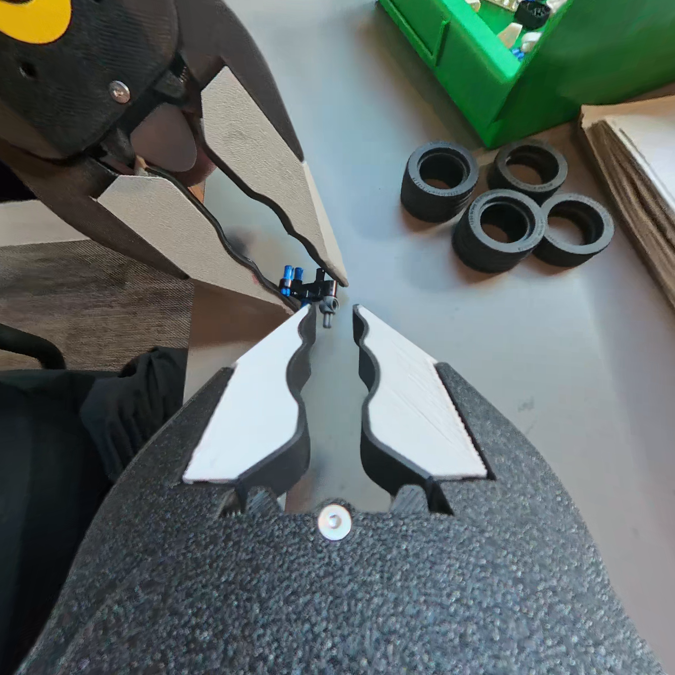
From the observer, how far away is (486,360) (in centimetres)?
16.1

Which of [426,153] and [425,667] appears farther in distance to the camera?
[426,153]

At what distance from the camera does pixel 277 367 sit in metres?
0.093

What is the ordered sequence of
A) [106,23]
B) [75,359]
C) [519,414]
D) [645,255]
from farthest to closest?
[75,359] > [645,255] > [519,414] > [106,23]

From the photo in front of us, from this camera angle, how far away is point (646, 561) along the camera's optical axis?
132mm

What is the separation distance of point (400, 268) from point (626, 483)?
0.516 ft

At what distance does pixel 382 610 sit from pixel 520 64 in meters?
0.231

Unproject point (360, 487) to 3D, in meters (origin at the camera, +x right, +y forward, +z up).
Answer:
(0.011, 0.145, -0.075)

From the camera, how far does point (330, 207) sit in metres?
0.193

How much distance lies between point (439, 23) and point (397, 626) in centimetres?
27.2

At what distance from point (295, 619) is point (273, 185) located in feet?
0.440

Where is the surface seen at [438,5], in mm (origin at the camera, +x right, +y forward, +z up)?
(60, 170, 196)

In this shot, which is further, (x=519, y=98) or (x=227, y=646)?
(x=519, y=98)

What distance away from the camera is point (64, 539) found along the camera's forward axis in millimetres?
189

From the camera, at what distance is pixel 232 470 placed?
64 mm

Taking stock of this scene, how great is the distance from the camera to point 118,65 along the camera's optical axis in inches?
3.65

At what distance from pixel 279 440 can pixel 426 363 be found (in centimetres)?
5.4

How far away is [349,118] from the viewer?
0.214m

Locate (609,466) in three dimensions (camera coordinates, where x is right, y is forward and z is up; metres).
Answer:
(0.134, 0.144, -0.064)

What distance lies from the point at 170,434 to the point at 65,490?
21.6 centimetres

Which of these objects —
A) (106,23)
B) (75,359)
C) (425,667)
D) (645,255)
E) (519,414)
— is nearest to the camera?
(425,667)

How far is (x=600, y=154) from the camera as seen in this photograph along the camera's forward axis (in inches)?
7.21
